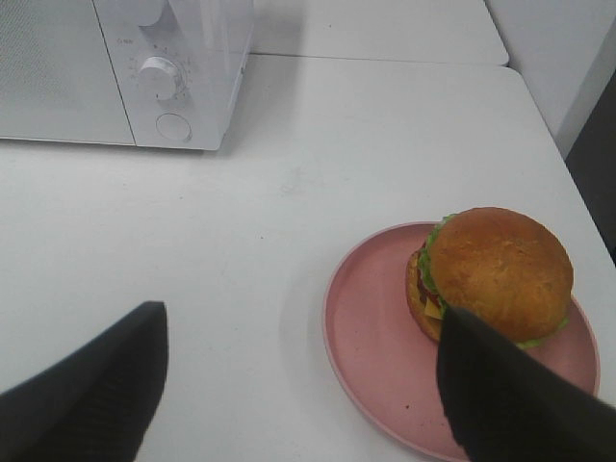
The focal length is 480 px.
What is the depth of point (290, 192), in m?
0.504
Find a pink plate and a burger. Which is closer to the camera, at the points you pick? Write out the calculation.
Pink plate: at (376, 337), depth ≈ 38.7 cm
Burger: at (496, 273), depth ≈ 32.1 cm
Comparison: 32.1 < 38.7
Answer: burger
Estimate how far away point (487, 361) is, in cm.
9.8
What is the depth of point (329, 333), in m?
0.374
